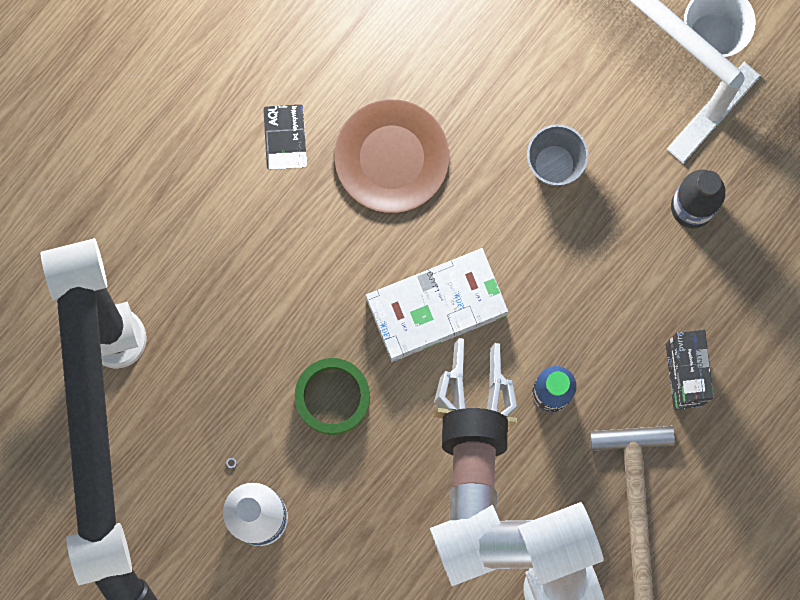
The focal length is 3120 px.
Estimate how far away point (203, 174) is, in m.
4.210
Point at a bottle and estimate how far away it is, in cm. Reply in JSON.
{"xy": [554, 389], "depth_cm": 400.9}
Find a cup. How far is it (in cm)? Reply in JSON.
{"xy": [722, 23], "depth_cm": 406.5}
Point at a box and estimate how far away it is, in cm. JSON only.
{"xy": [437, 305], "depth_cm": 413.1}
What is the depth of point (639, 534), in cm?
413.4
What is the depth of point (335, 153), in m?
4.195
